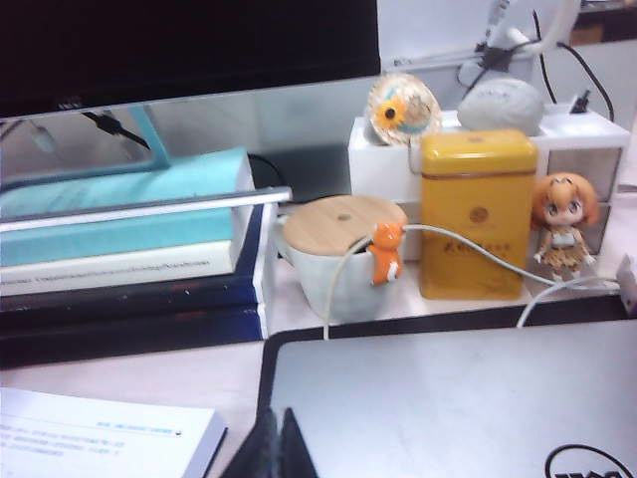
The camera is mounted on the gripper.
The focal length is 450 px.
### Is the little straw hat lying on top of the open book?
No, the straw hat is up by the white box behind the yellow tin.

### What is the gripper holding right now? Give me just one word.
Nothing

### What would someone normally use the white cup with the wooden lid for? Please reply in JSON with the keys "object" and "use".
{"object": "white cup with a wooden lid", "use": "holding drinks"}

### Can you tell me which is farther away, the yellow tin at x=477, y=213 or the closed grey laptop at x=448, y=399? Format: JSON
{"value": "yellow tin"}

